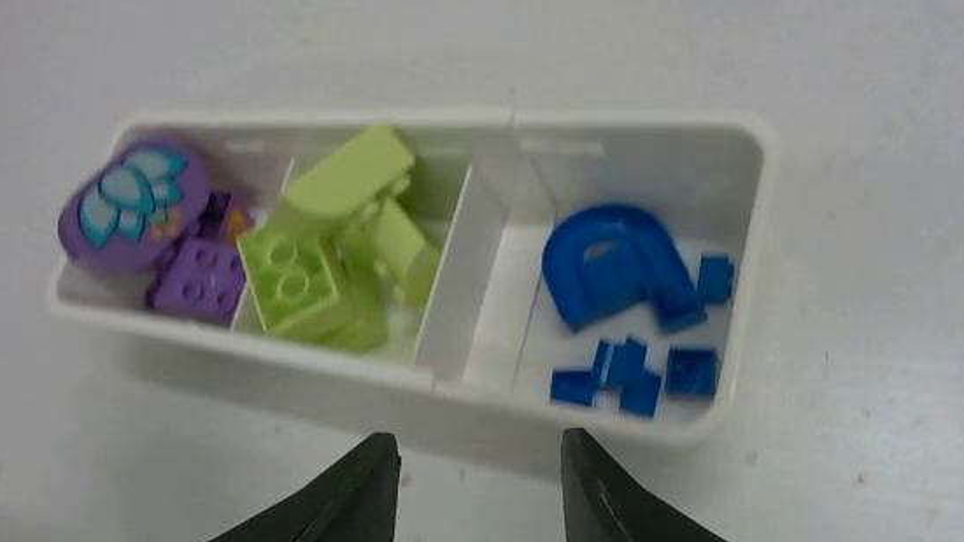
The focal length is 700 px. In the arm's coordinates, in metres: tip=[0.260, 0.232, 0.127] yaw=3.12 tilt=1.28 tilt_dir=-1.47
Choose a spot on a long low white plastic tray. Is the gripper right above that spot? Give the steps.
Long low white plastic tray: at (502, 174)
Spot straight below the gripper: (605, 516)
Offset right in the image ≈ -0.022 m
Offset up in the image ≈ 0.121 m
Image right, in the arm's axes = (cos(yaw), sin(yaw)) = (cos(3.12), sin(3.12)) = (-1.000, 0.022)
Image up, in the arm's axes = (-sin(yaw), cos(yaw)) = (-0.022, -1.000)
Move = offset right × image right + offset up × image up = -0.022 × (-1.000, 0.022) + 0.121 × (-0.022, -1.000) = (0.019, -0.121) m
Target = tip + move = (0.260, 0.232) + (0.019, -0.121) = (0.279, 0.111) m
Length of the move = √(0.019² + (-0.121)²) = 0.122 m
Lined up (within 0.02 m)? 0.122 ≥ 0.02, so no
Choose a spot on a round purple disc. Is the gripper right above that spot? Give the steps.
Round purple disc: at (146, 197)
Spot straight below the gripper: (605, 516)
Offset right in the image ≈ -0.168 m
Offset up in the image ≈ 0.130 m
Image right, in the arm's axes = (cos(yaw), sin(yaw)) = (cos(3.12), sin(3.12)) = (-1.000, 0.022)
Image up, in the arm's axes = (-sin(yaw), cos(yaw)) = (-0.022, -1.000)
Move = offset right × image right + offset up × image up = -0.168 × (-1.000, 0.022) + 0.130 × (-0.022, -1.000) = (0.165, -0.134) m
Target = tip + move = (0.260, 0.232) + (0.165, -0.134) = (0.425, 0.098) m
Length of the move = √(0.165² + (-0.134)²) = 0.213 m
Lined up (within 0.02 m)? 0.213 ≥ 0.02, so no
